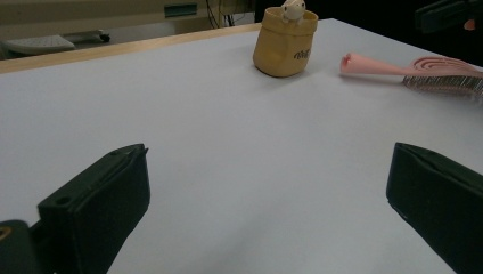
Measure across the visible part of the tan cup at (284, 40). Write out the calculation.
True size ~ 7.2 cm
Opposite edges: (276, 75), (290, 20)
Size in the image = sqrt((290 - 276)**2 + (75 - 20)**2) = 57 px
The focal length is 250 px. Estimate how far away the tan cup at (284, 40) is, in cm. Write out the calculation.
Depth = focal length * true size / size in the image = 250 * 7.2 / 57 = 31.6 cm
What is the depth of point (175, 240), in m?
0.16
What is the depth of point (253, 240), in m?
0.16
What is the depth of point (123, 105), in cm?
26.6
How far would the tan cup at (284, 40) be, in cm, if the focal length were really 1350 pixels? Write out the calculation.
Depth = focal length * true size / size in the image = 1350 * 7.2 / 57 = 170.5 cm
